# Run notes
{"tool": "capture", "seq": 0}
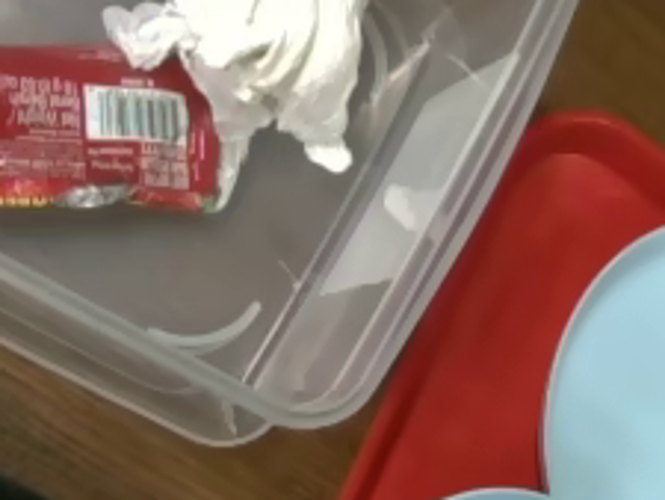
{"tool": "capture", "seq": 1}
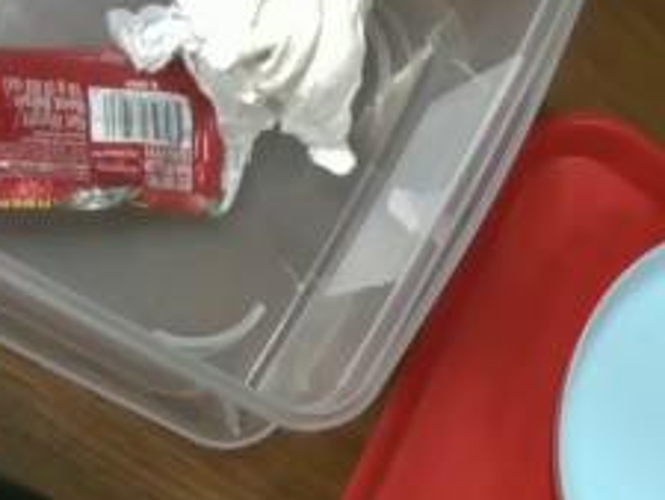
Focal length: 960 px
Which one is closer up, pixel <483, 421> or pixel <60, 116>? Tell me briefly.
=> Pixel <60, 116>, I think.
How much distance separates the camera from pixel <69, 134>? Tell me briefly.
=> 30.9 centimeters.
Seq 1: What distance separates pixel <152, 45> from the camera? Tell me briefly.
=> The depth is 31.7 centimeters.
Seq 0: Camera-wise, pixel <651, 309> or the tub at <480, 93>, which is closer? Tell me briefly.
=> The nearer one is the tub at <480, 93>.
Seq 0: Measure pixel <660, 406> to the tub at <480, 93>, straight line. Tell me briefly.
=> Just about 16.8 centimeters.
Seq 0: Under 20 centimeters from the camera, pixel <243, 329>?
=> no
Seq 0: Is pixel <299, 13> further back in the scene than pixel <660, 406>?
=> no
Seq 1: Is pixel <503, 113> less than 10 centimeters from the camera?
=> no
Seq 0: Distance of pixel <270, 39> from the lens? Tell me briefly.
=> 31.5 centimeters.
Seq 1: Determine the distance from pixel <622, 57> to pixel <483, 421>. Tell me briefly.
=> 17.3 centimeters
